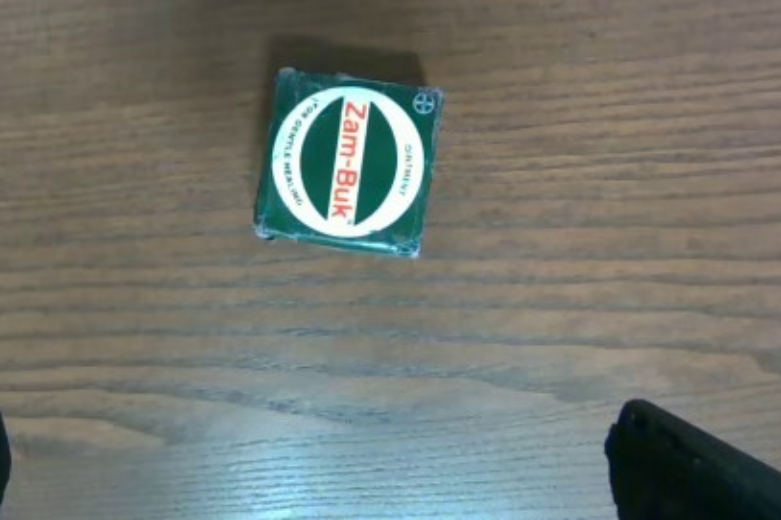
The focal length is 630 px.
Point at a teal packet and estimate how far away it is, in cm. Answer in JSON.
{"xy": [346, 179], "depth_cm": 23.0}
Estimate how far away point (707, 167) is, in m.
0.249
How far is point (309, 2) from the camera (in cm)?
25.9
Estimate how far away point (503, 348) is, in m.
0.251
